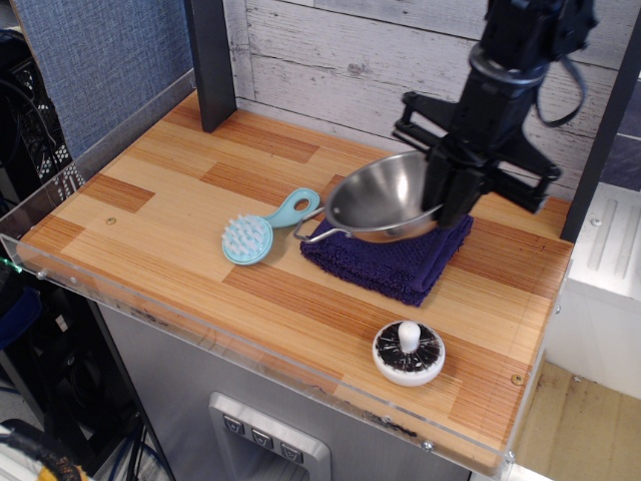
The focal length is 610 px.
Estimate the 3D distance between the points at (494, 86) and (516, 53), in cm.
2.2
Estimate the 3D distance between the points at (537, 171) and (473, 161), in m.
0.04
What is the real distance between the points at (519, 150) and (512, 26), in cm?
7.2
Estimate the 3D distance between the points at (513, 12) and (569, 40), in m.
0.03
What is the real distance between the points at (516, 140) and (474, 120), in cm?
3.2
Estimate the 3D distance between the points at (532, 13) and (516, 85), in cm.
3.5
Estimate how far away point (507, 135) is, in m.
0.35
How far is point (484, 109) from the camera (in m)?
0.33
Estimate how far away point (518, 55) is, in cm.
30.2
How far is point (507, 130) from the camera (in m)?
0.34
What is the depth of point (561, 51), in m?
0.30
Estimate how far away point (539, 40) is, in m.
0.30
